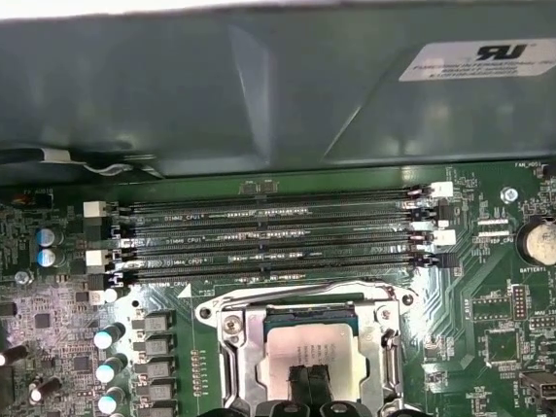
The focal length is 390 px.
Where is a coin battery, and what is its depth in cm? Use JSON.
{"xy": [543, 241], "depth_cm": 17.9}
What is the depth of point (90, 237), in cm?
16.2
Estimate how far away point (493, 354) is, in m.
0.185
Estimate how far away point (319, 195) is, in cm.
18.0
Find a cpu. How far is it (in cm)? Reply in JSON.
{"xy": [310, 347], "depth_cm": 17.3}
